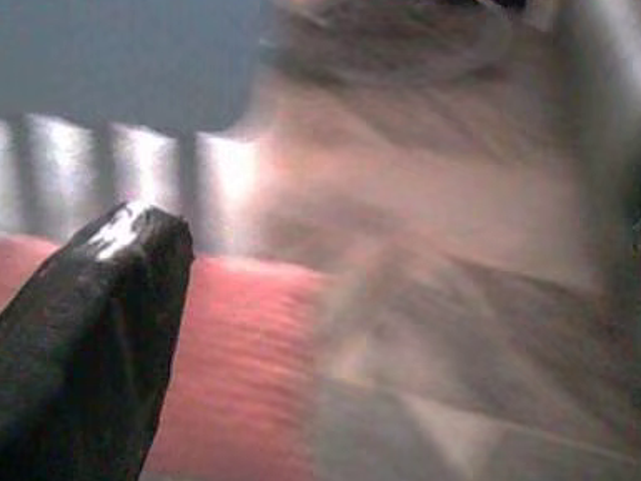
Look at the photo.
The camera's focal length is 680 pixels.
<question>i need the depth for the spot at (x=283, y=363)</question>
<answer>approximately 571 mm</answer>
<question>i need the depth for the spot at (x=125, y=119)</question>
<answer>approximately 634 mm</answer>
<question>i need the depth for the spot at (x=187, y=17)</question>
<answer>approximately 581 mm</answer>
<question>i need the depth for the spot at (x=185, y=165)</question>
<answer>approximately 659 mm</answer>
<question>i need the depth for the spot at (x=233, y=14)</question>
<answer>approximately 575 mm</answer>
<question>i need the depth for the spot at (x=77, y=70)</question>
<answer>approximately 616 mm</answer>
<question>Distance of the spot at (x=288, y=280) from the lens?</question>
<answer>approximately 651 mm</answer>
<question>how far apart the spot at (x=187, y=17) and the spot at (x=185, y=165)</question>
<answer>approximately 144 mm</answer>
